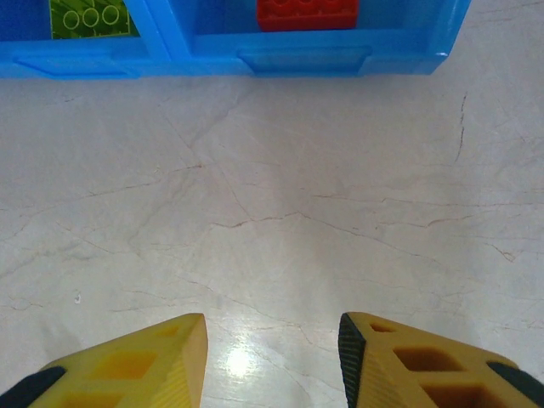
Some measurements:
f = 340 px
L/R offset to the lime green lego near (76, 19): Left by 14.5 cm.
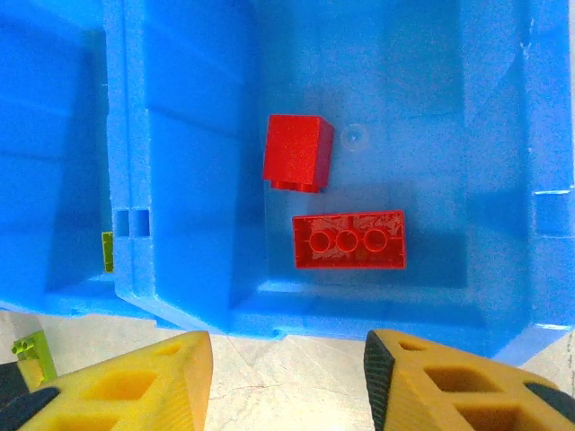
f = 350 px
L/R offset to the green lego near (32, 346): Left by 23.7 cm.
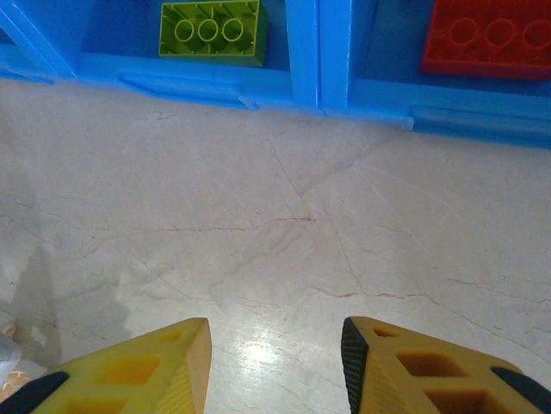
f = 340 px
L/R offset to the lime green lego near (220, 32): Left by 3.3 cm.
